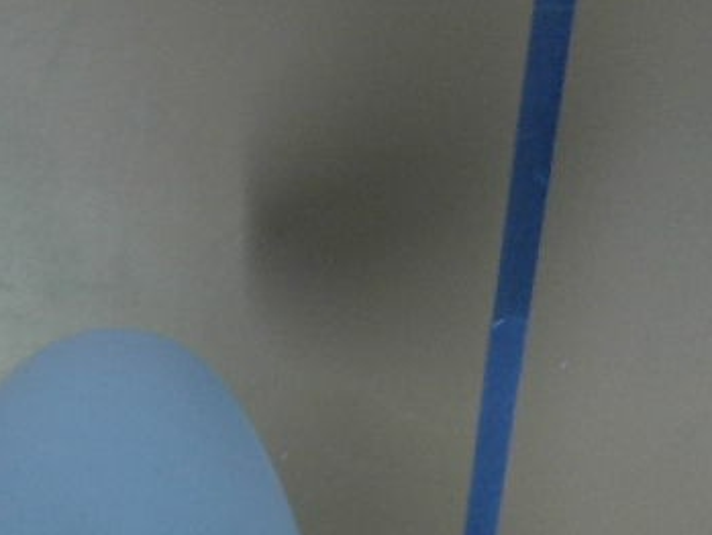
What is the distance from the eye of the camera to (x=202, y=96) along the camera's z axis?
24.7 cm

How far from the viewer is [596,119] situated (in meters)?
0.249

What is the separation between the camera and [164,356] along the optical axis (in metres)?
0.193

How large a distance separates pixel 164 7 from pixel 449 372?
0.416 ft

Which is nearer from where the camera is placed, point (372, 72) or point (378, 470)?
point (372, 72)

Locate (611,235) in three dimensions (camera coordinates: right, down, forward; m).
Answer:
(0.067, -0.008, 0.259)

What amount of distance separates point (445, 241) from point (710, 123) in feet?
0.236

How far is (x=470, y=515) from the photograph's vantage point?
28.9 cm

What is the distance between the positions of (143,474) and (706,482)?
0.654ft

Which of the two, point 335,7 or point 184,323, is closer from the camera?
point 335,7

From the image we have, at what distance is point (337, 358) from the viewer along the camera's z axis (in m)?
0.272

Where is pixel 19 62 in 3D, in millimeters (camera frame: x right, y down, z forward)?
(-88, -54, 243)

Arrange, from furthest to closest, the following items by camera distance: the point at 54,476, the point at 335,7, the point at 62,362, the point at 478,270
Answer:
the point at 478,270 > the point at 335,7 > the point at 62,362 > the point at 54,476

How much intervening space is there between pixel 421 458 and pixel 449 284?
0.056 metres

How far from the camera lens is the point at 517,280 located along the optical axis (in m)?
0.264

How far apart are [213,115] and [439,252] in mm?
71

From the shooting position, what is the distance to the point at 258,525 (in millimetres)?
145

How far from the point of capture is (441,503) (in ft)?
0.944

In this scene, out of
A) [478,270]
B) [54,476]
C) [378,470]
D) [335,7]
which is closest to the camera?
[54,476]

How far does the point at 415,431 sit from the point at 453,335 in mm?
33

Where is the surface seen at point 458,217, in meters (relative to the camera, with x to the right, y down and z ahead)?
(0.027, -0.013, 0.257)

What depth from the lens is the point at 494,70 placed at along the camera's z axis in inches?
9.63

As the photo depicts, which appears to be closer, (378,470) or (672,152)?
(672,152)
